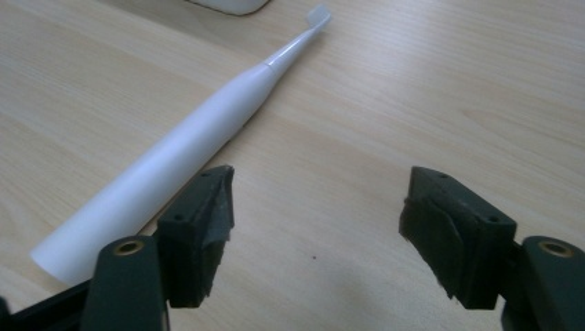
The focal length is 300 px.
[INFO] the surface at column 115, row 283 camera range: 5 cm
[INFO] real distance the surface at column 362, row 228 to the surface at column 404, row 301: 4 cm
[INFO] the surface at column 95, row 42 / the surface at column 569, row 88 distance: 35 cm
